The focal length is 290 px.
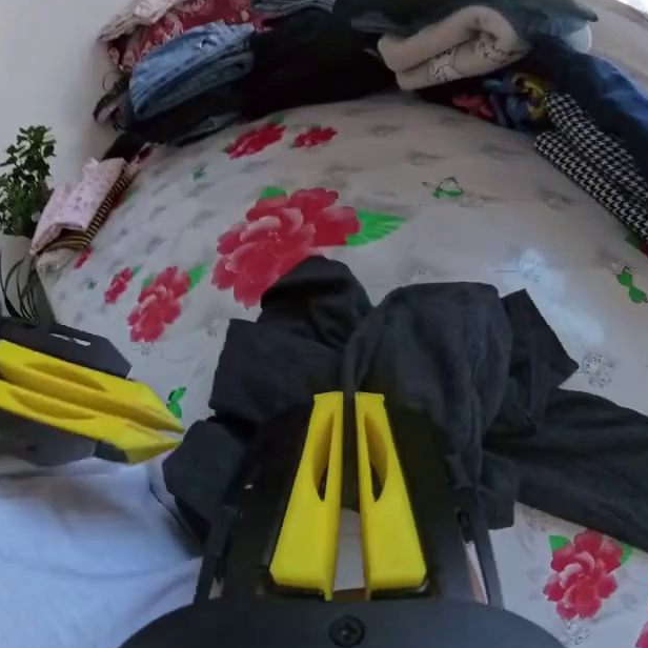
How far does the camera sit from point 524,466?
0.191 m

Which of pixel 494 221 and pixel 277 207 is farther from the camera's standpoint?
pixel 277 207

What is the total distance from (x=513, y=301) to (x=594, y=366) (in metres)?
0.108

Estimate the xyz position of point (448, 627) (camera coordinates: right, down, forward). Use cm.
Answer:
(2.2, 5.1, 3.0)

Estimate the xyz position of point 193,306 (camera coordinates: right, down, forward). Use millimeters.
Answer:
(-189, -32, 412)

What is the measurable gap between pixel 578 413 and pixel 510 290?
5.66 inches

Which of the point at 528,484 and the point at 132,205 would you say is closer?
the point at 528,484

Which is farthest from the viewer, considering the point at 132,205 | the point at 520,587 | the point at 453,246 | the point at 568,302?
the point at 132,205

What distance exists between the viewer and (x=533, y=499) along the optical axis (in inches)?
7.00

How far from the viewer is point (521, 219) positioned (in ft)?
1.078

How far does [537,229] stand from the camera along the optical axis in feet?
1.032

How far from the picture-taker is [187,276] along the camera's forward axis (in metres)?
0.454

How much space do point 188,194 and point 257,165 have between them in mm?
170

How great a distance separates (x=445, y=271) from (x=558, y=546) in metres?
0.298

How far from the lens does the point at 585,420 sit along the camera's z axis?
190mm

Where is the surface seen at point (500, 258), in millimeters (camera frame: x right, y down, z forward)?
(198, -85, 307)

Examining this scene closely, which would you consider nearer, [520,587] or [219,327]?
[520,587]

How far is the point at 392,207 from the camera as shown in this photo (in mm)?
390

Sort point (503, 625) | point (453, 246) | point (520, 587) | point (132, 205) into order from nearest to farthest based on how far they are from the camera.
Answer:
point (503, 625), point (520, 587), point (453, 246), point (132, 205)

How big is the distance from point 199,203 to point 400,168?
38.7cm

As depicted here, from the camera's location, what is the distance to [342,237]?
0.385 metres

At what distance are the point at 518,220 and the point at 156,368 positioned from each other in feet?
1.713

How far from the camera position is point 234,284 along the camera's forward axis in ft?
1.325
